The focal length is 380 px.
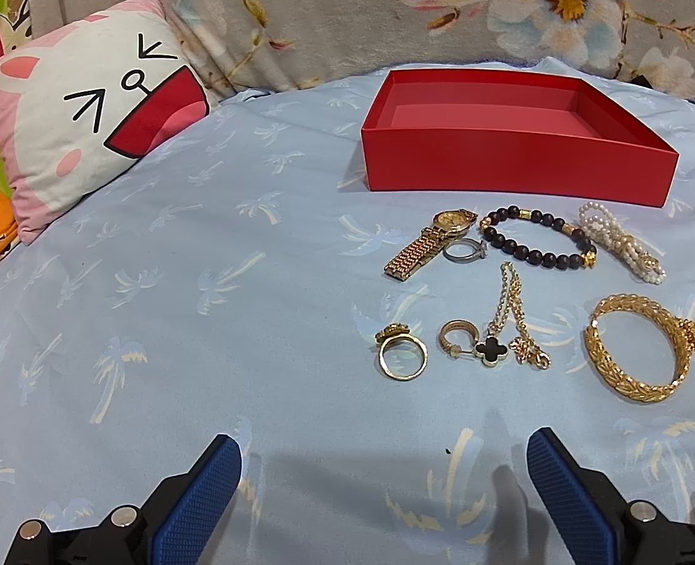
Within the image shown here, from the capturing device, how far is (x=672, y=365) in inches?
4.95

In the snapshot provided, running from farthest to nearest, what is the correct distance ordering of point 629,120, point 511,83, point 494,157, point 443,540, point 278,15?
point 278,15, point 511,83, point 629,120, point 494,157, point 443,540

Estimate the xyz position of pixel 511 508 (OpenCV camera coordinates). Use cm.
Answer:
(5.3, 7.3, 10.1)

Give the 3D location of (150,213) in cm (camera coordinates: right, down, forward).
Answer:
(-18.6, -6.9, 32.4)

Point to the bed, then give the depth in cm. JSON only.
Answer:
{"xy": [131, 320], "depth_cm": 20.9}

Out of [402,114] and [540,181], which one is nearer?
[540,181]

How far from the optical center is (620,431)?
0.362 ft

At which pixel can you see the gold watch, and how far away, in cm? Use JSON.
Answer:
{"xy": [431, 242], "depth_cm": 21.3}

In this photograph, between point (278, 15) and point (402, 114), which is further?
point (278, 15)

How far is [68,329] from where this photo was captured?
0.709 ft

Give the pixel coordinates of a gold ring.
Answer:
(400, 350)

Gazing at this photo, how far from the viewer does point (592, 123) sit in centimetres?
34.8

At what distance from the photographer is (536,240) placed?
0.209 m

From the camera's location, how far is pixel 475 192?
259 millimetres

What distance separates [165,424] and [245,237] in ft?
0.464

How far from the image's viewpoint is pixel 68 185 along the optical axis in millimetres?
401

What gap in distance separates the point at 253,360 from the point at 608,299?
0.177m

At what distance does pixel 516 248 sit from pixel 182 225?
0.246 m

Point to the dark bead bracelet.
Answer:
(536, 236)

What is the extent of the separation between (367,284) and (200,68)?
0.627 m

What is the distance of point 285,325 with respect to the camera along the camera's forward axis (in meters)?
0.185

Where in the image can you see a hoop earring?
(454, 337)

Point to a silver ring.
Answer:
(464, 249)
